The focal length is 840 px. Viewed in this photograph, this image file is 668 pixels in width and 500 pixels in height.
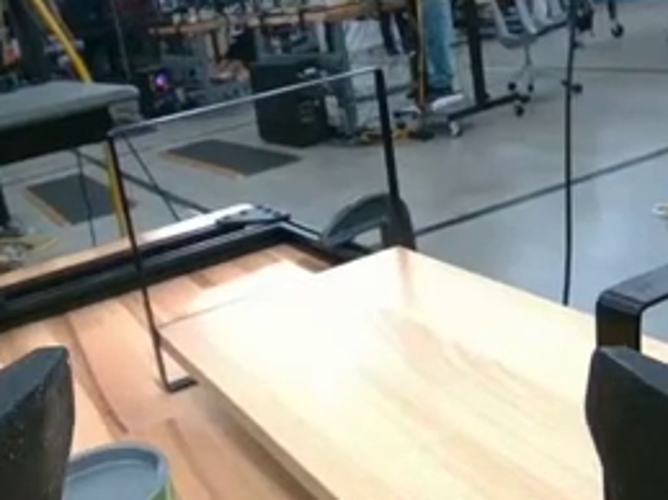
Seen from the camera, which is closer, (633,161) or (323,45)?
(633,161)

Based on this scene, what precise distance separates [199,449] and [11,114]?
0.730m

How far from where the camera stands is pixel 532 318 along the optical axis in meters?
0.494

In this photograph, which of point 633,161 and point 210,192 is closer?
point 633,161

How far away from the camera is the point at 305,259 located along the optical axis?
78.0cm

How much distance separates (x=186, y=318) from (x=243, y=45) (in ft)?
13.975

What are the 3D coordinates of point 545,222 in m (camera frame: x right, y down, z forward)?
(0.787, -0.103, 3.223)

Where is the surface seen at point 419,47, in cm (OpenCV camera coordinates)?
(43.6, -106.5, 442.5)

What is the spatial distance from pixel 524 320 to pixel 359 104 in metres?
4.518

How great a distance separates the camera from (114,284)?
768mm

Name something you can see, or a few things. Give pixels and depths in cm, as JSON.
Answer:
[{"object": "shelf board", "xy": [478, 413], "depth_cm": 40.5}]

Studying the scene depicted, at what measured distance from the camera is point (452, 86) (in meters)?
4.803

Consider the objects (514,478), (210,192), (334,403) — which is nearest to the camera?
(514,478)

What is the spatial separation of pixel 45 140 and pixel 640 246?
2.268 metres

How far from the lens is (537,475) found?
0.353 m

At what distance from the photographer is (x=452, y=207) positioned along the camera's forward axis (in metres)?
3.555

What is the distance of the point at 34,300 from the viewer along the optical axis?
0.739m

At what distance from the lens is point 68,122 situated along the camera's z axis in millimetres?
1071
